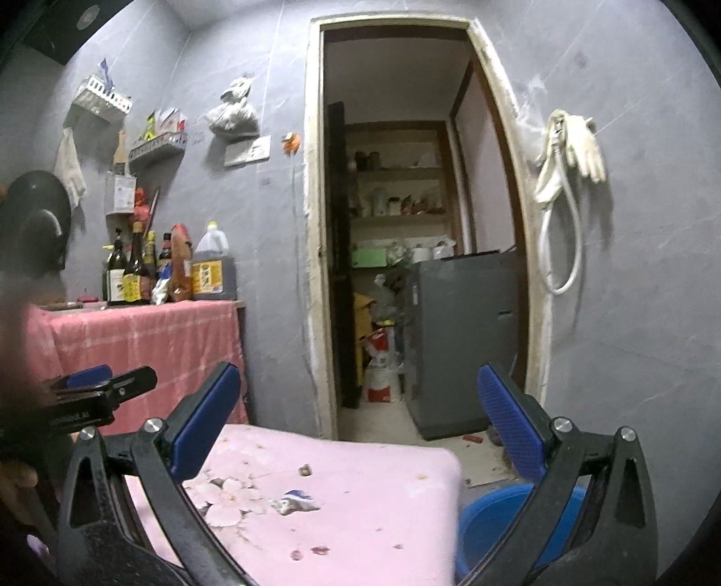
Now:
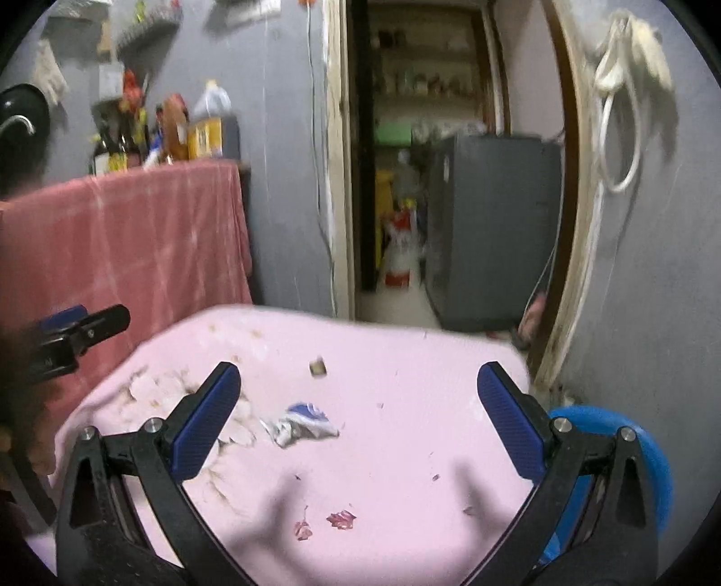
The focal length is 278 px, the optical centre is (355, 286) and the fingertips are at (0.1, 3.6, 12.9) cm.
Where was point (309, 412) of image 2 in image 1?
[300, 494]
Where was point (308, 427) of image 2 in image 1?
[300, 503]
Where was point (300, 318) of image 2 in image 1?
[291, 436]
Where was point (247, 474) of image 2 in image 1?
[261, 527]
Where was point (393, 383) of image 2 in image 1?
[357, 479]
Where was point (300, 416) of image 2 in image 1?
[294, 496]
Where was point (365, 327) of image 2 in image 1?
[339, 442]
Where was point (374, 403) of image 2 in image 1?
[343, 491]
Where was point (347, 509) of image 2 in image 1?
[323, 545]
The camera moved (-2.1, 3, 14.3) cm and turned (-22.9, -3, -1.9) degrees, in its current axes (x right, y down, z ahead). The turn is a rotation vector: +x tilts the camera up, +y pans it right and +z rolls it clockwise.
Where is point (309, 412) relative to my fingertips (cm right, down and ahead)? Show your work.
In image 1: (300, 494)
Lens distortion: too large to triangulate
Estimated depth ≈ 19.3 cm
Right of the camera ≈ -3.5 cm
Down from the camera ≈ 9.6 cm
Offset = (right, down, depth) - fingertips = (-3.5, 9.6, 19.3) - (0.1, 3.6, 12.9) = (-3.6, 6.0, 6.4) cm
Between the fingers? no
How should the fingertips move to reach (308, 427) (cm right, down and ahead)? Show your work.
In image 1: (300, 503)
Lens distortion: too large to triangulate
Estimated depth ≈ 18.6 cm
Right of the camera ≈ -3.5 cm
Down from the camera ≈ 10.5 cm
Offset = (right, down, depth) - fingertips = (-3.5, 10.5, 18.6) - (0.1, 3.6, 12.9) = (-3.6, 6.9, 5.7) cm
Between the fingers? no
